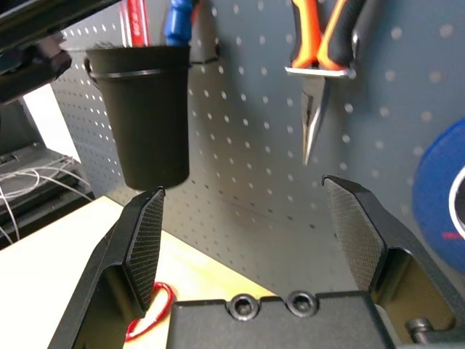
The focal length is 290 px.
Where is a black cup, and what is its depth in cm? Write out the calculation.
Position in the image: (149, 109)
Edge pixels: (136, 46), (136, 189)
Size in pixels = 189 - 46 = 143 px
Actual size ≈ 12.1 cm
Distance from the camera = focal length · actual size / size in pixels = 290 · 12.1 / 143 = 24.5 cm
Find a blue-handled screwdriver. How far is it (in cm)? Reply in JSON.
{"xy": [180, 17], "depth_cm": 23.4}
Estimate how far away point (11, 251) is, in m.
0.527
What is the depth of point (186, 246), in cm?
48.7
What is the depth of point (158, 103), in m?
0.231
